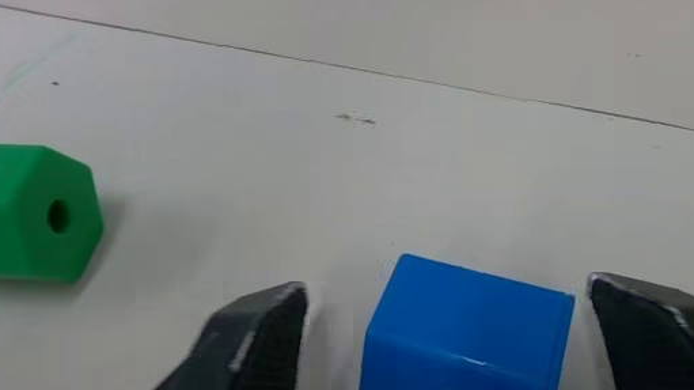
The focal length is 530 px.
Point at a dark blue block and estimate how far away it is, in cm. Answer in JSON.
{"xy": [467, 360], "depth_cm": 8.0}
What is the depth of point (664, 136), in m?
0.140
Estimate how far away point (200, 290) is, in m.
0.118
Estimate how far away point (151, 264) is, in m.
0.123
